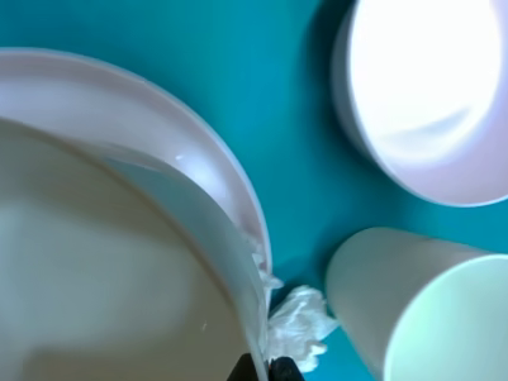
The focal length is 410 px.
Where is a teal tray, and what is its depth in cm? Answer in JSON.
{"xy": [233, 52], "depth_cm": 18.3}
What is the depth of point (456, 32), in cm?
20.1
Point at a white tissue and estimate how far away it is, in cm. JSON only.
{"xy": [300, 323], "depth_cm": 19.6}
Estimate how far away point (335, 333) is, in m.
0.232
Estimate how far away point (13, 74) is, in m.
0.155
